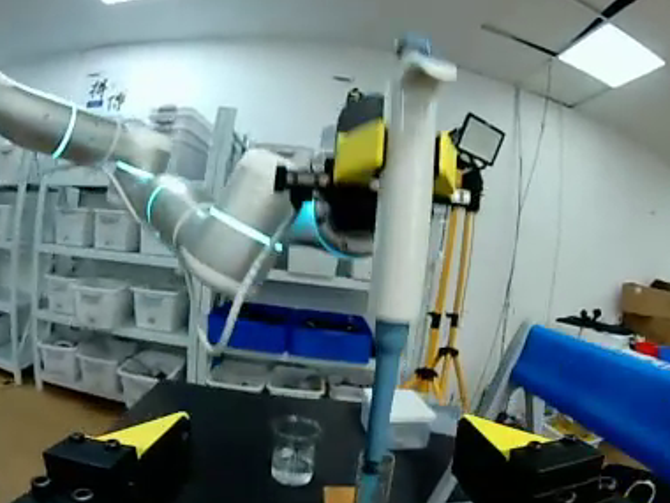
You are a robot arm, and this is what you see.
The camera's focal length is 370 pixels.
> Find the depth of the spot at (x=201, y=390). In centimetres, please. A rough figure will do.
71 cm
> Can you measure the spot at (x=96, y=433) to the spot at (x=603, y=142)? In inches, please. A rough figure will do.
171 in
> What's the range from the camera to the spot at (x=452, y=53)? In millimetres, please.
2356 mm
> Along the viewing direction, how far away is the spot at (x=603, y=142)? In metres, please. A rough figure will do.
2.63 m
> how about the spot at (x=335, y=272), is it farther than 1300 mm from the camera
yes
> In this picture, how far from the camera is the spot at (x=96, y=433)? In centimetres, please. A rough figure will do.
149 cm
